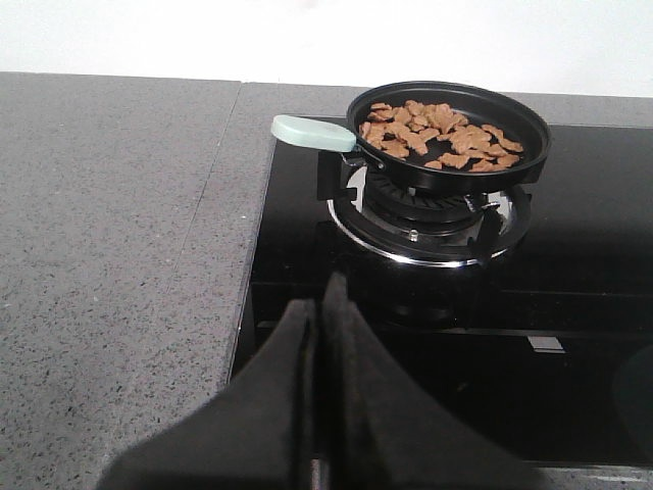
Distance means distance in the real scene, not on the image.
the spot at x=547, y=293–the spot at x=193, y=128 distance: 41 centimeters.
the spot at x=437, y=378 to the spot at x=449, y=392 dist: 1 centimeter.
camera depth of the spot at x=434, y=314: 36 centimeters.
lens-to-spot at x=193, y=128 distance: 58 centimeters.
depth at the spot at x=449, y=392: 31 centimeters.
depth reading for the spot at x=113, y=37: 65 centimeters.
